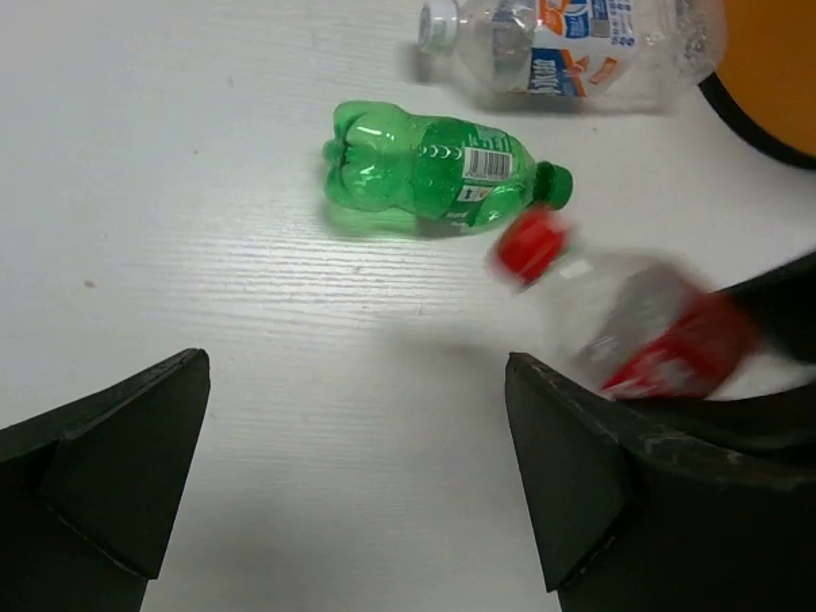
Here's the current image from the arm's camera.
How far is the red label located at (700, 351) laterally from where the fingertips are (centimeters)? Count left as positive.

-12

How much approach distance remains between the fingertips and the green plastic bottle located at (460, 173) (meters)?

0.16

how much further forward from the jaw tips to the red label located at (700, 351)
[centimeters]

2

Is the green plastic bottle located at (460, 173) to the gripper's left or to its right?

right

